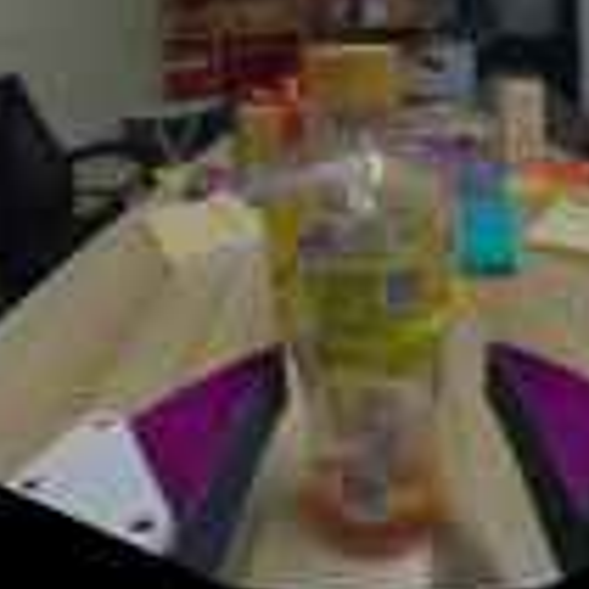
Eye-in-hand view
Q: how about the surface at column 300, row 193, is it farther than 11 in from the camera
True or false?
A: False
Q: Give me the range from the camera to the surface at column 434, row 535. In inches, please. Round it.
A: Estimated at 9 in.
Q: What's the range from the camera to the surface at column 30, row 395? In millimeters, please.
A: The depth is 337 mm.
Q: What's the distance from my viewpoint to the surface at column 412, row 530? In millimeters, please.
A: I'd estimate 206 mm.
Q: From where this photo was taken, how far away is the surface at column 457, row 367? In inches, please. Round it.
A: Approximately 14 in.
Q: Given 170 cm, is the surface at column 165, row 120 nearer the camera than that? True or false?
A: False
